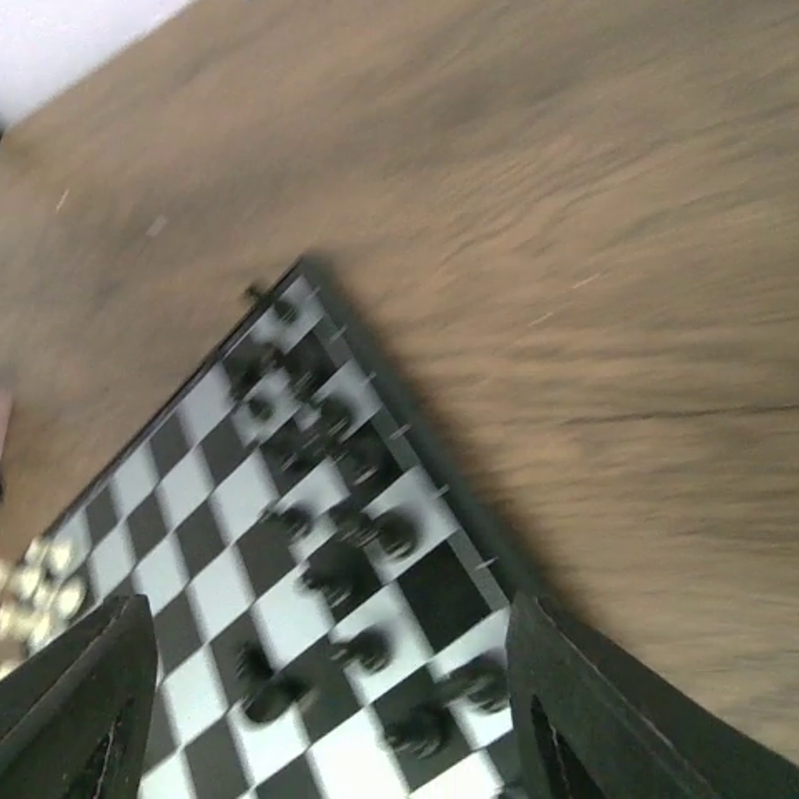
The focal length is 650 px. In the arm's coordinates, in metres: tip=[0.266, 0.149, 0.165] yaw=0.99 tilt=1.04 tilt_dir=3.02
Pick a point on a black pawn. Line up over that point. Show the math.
Black pawn: pixel (365, 650)
Going straight down, the gripper lands at: (622, 674)
Gap right in the image ≈ -0.085 m
Gap up in the image ≈ 0.010 m
Image right, in the arm's axes = (cos(yaw), sin(yaw)) = (cos(0.99), sin(0.99)) = (0.549, 0.836)
Image up, in the arm's axes = (-sin(yaw), cos(yaw)) = (-0.836, 0.549)
Move = gap right * image right + gap up * image up = -0.085 * (0.549, 0.836) + 0.010 * (-0.836, 0.549) = (-0.055, -0.066) m
New position = tip + move = (0.266, 0.149) + (-0.055, -0.066) = (0.211, 0.083) m
Distance to move = sqrt((-0.055)^2 + (-0.066)^2) = 0.086 m
Lined up already (within 0.02 m)? 0.086 >= 0.02, so no
